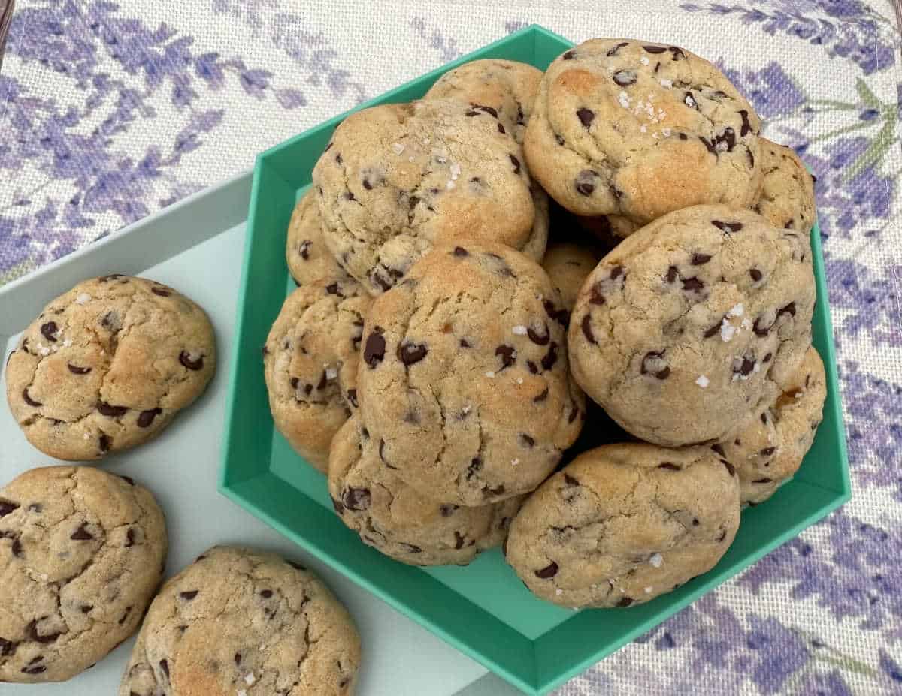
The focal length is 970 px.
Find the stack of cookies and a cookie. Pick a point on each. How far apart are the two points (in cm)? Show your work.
Stack of cookies: at (552, 323), depth ≈ 33.9 cm
Cookie: at (469, 375), depth ≈ 32.4 cm
Gap in the image plane ≈ 3.4 cm
Depth gap = 33.9 - 32.4 = 1.5 cm
Total distance = √(gap in the image plane² + depth gap²) = √(3.4² + 1.5²) = 3.7 cm
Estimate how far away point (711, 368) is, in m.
0.32
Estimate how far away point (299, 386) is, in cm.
39.1
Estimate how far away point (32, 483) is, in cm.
43.6
